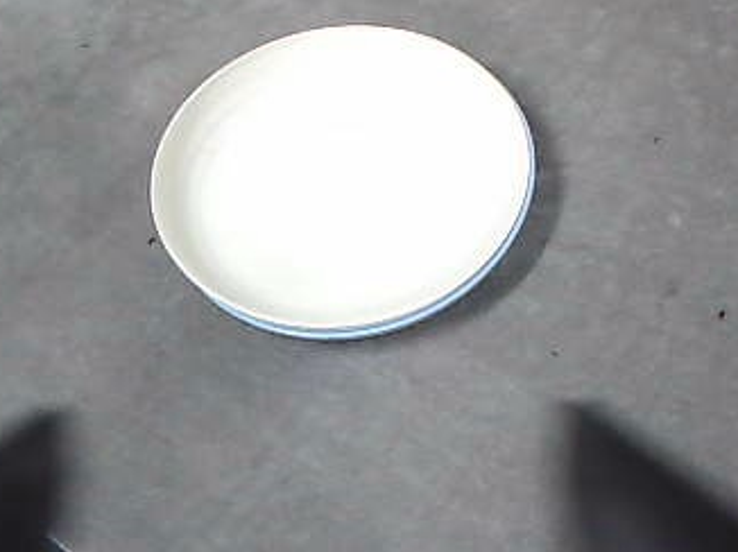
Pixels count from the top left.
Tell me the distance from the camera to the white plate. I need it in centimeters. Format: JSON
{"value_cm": 56}
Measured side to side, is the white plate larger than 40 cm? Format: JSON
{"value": false}
